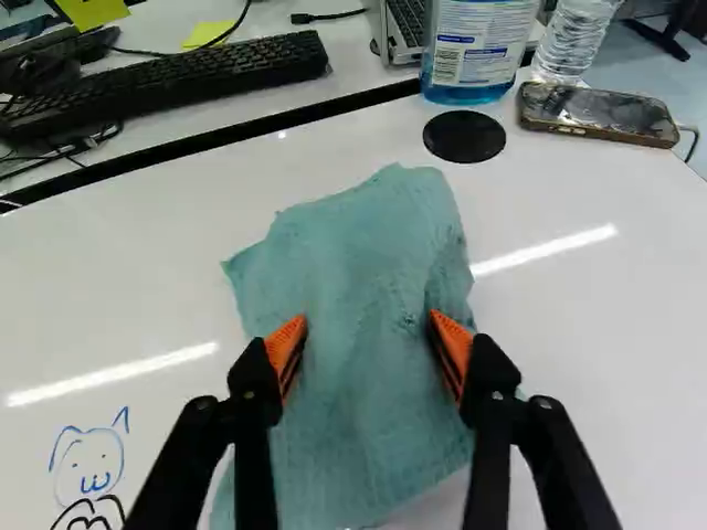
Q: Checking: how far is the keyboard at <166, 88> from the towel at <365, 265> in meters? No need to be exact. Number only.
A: 0.38
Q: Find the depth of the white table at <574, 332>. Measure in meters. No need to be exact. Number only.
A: 0.19
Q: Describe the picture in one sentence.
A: A gripper with orange fingertips reaches over a teal cloth on a shiny white table, with a phone, bottles and a keyboard behind it.
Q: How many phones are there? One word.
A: One
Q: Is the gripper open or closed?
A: The gripper is open.
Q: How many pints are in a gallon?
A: Eight pints
